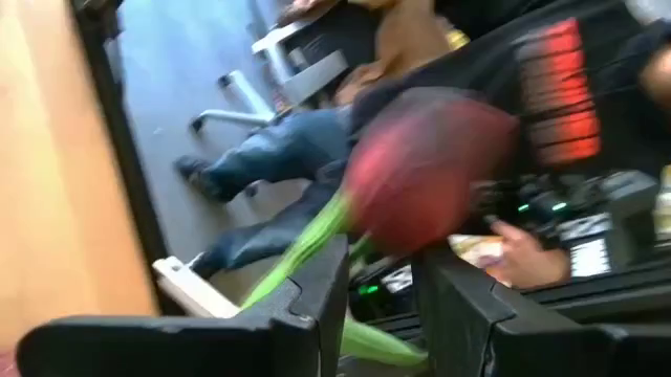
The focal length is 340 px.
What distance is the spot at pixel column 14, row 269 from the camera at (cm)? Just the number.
28
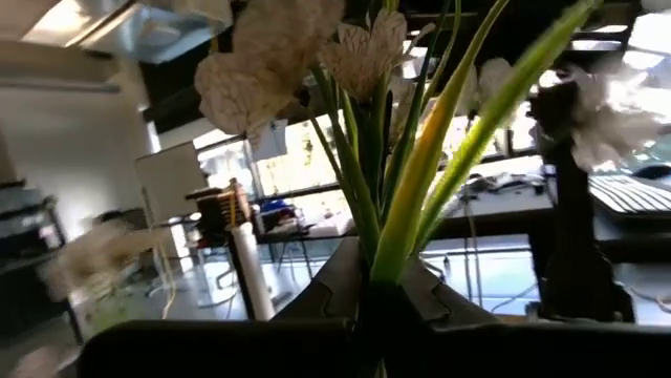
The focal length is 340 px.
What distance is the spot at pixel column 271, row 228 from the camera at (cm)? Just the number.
255
